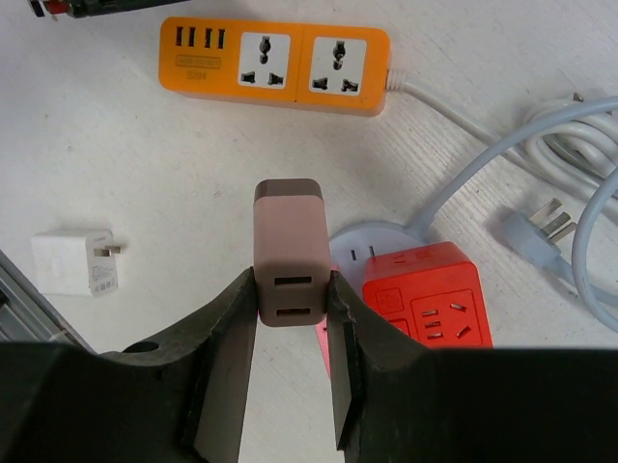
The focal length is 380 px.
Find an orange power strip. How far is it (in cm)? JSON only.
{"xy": [310, 67], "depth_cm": 24.2}
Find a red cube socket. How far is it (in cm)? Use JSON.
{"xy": [426, 289], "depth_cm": 19.4}
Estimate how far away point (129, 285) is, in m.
0.338
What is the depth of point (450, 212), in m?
0.268
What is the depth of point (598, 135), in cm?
20.1
